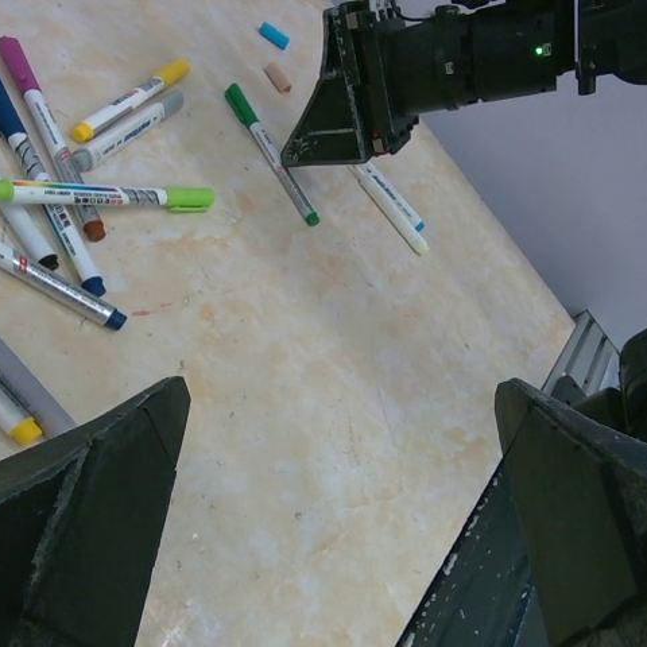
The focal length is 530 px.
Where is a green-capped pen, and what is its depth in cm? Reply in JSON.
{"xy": [235, 97], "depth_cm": 43.4}
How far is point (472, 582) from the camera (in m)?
0.335
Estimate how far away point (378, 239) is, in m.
0.483
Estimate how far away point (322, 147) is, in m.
0.391
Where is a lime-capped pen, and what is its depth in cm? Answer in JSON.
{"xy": [23, 192], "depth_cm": 24.5}
